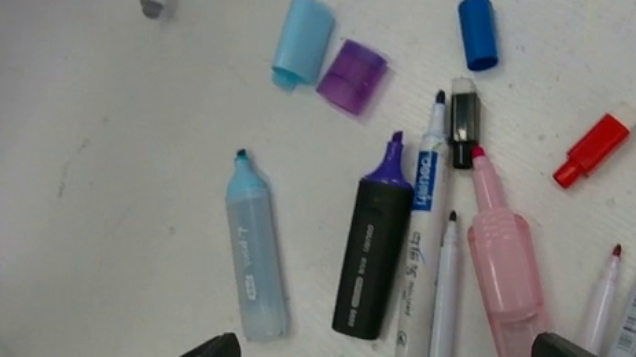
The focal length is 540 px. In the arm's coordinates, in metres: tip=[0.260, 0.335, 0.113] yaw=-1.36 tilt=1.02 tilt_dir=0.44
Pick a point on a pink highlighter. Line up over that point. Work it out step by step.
Pink highlighter: pixel (506, 271)
Spot straight below the gripper: (466, 321)
Error right in the picture ≈ 0.021 m
Error up in the picture ≈ 0.021 m
Picture right, in the arm's axes = (cos(yaw), sin(yaw)) = (cos(-1.36), sin(-1.36)) = (0.209, -0.978)
Picture up, in the arm's axes = (-sin(yaw), cos(yaw)) = (0.978, 0.209)
Move = error right × picture right + error up × picture up = 0.021 × (0.209, -0.978) + 0.021 × (0.978, 0.209) = (0.025, -0.016) m
Target = tip + move = (0.260, 0.335) + (0.025, -0.016) = (0.285, 0.319) m
Length of the move = √(0.025² + (-0.016)²) = 0.030 m
Lined up before moving (within 0.02 m)? 0.030 ≥ 0.02, so no
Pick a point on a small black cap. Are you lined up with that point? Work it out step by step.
Small black cap: pixel (463, 115)
Spot straight below the gripper: (466, 321)
Error right in the picture ≈ 0.003 m
Error up in the picture ≈ 0.092 m
Picture right, in the arm's axes = (cos(yaw), sin(yaw)) = (cos(-1.36), sin(-1.36)) = (0.209, -0.978)
Picture up, in the arm's axes = (-sin(yaw), cos(yaw)) = (0.978, 0.209)
Move = error right × picture right + error up × picture up = 0.003 × (0.209, -0.978) + 0.092 × (0.978, 0.209) = (0.091, 0.016) m
Target = tip + move = (0.260, 0.335) + (0.091, 0.016) = (0.351, 0.351) m
Length of the move = √(0.091² + 0.016²) = 0.092 m
Lined up (within 0.02 m)? 0.092 ≥ 0.02, so no
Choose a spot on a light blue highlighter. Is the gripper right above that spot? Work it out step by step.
Light blue highlighter: pixel (256, 258)
Spot straight below the gripper: (466, 321)
Error right in the picture ≈ -0.105 m
Error up in the picture ≈ 0.031 m
Picture right, in the arm's axes = (cos(yaw), sin(yaw)) = (cos(-1.36), sin(-1.36)) = (0.209, -0.978)
Picture up, in the arm's axes = (-sin(yaw), cos(yaw)) = (0.978, 0.209)
Move = error right × picture right + error up × picture up = -0.105 × (0.209, -0.978) + 0.031 × (0.978, 0.209) = (0.008, 0.109) m
Target = tip + move = (0.260, 0.335) + (0.008, 0.109) = (0.268, 0.444) m
Length of the move = √(0.008² + 0.109²) = 0.109 m
Lined up (within 0.02 m)? 0.109 ≥ 0.02, so no
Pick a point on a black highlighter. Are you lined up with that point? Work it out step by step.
Black highlighter: pixel (372, 252)
Spot straight below the gripper: (466, 321)
Error right in the picture ≈ -0.039 m
Error up in the picture ≈ 0.031 m
Picture right, in the arm's axes = (cos(yaw), sin(yaw)) = (cos(-1.36), sin(-1.36)) = (0.209, -0.978)
Picture up, in the arm's axes = (-sin(yaw), cos(yaw)) = (0.978, 0.209)
Move = error right × picture right + error up × picture up = -0.039 × (0.209, -0.978) + 0.031 × (0.978, 0.209) = (0.022, 0.045) m
Target = tip + move = (0.260, 0.335) + (0.022, 0.045) = (0.282, 0.380) m
Length of the move = √(0.022² + 0.045²) = 0.050 m
Lined up (within 0.02 m)? 0.050 ≥ 0.02, so no
